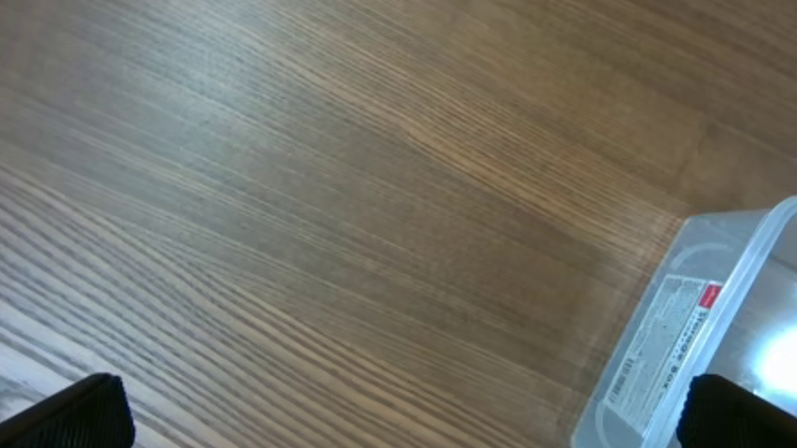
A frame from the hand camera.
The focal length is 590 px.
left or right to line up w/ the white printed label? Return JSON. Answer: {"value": "right"}
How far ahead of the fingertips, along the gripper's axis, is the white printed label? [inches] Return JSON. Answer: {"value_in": 6.8}
